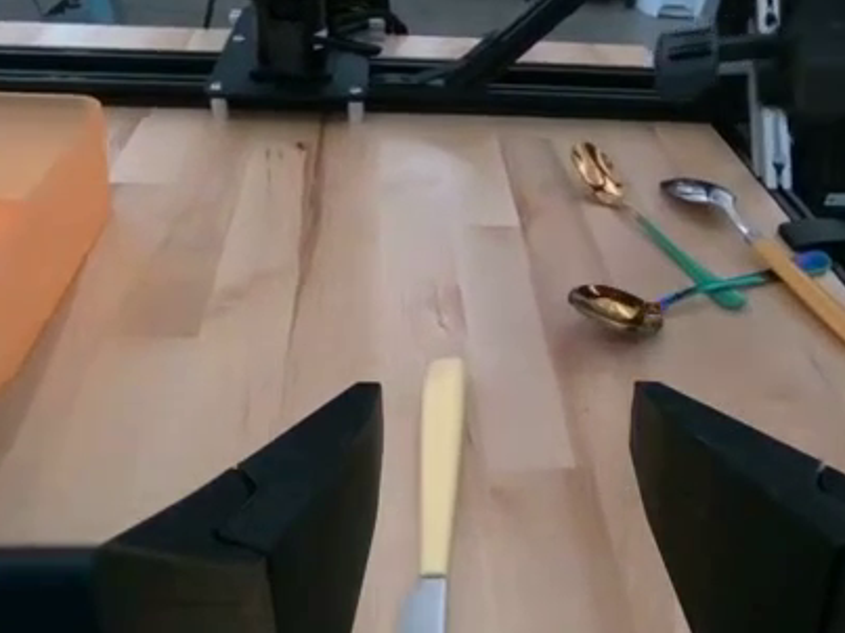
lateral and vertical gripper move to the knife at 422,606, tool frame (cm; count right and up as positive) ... [-2.0, -13.3]
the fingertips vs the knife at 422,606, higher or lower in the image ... higher
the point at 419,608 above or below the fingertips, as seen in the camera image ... below
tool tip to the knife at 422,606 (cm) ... 16.5
